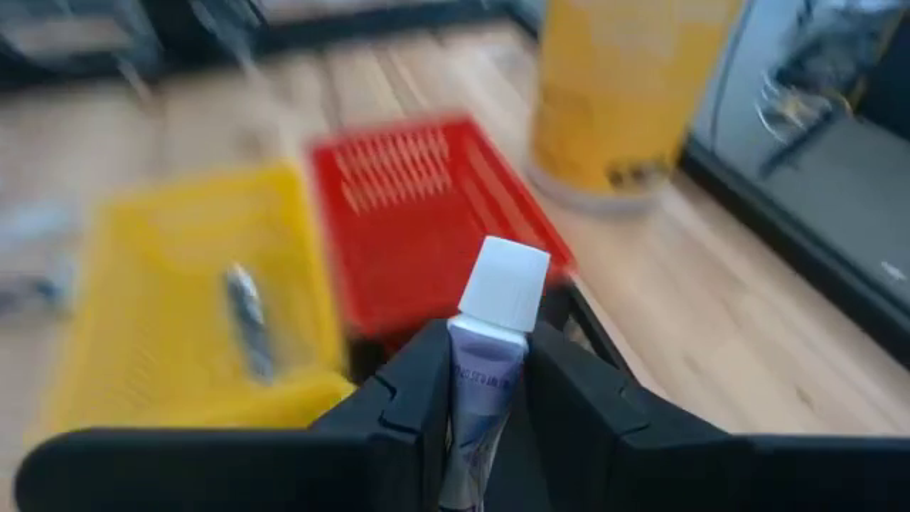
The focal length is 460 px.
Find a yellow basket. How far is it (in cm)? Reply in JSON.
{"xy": [152, 364], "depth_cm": 24.8}
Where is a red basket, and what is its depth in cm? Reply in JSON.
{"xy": [421, 191], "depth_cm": 34.0}
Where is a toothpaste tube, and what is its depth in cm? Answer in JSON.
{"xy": [491, 327], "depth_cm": 9.4}
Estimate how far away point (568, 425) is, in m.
0.077
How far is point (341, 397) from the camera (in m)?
0.183
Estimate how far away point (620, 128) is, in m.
0.280
